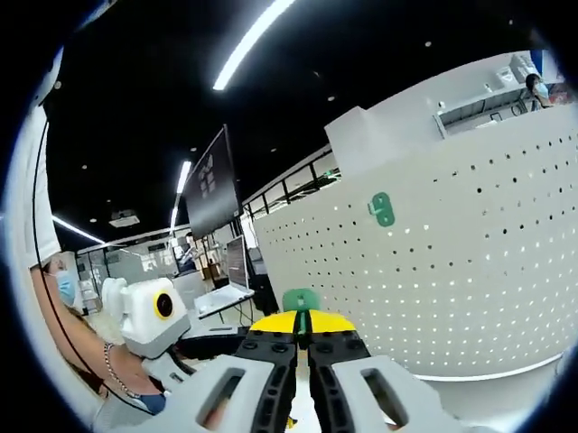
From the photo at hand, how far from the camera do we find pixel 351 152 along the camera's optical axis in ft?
8.80

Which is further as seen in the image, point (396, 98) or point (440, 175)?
point (396, 98)

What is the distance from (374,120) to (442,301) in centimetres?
292.5

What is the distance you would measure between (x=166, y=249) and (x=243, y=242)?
198.13 inches

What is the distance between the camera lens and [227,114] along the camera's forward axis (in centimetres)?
216.5

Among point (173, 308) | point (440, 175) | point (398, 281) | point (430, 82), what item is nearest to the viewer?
point (173, 308)

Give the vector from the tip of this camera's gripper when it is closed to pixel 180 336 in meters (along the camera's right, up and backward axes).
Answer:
(-0.136, -0.065, -0.016)

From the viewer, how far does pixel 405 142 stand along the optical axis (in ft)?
7.15

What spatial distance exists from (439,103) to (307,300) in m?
2.34

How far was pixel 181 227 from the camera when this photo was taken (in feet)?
15.62

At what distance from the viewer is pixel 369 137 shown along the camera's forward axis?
7.977ft

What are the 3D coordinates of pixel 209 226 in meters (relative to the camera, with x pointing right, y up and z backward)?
(-0.411, -0.023, -0.802)

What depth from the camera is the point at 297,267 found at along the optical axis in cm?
39.0

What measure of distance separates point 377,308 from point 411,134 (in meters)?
2.65

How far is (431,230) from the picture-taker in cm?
19.1

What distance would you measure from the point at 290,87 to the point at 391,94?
153.7 centimetres

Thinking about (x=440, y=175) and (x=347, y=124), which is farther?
(x=347, y=124)

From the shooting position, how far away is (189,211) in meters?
0.99

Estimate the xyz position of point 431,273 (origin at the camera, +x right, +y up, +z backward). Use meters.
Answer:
(0.168, -0.066, -0.196)

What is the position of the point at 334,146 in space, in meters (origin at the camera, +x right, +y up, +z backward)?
(0.560, 1.206, -2.859)

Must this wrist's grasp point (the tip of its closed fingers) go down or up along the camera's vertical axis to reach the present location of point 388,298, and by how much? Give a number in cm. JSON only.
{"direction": "down", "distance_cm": 5.8}

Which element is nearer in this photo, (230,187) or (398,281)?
(398,281)

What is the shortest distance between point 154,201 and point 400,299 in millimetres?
4880

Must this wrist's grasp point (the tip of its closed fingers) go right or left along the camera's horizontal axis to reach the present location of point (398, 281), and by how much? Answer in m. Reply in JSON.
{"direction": "right", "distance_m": 0.127}

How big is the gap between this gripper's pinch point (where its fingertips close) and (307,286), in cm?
26.2

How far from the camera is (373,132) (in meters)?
2.41

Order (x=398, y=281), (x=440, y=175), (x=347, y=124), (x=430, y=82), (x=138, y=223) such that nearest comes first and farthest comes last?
(x=440, y=175) → (x=398, y=281) → (x=430, y=82) → (x=347, y=124) → (x=138, y=223)
